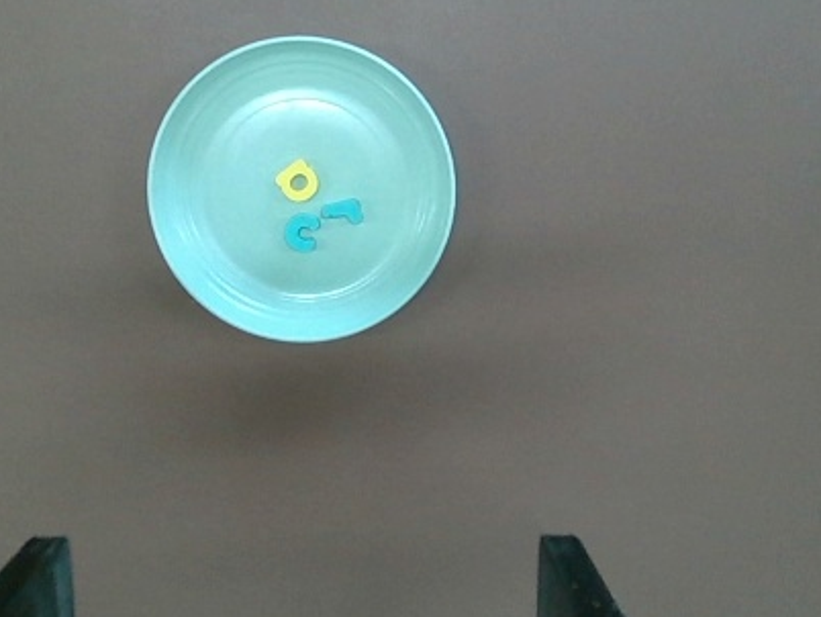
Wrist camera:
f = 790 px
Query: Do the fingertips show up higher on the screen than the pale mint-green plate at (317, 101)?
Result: no
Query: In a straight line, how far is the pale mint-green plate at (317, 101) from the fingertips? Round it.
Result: 39 centimetres
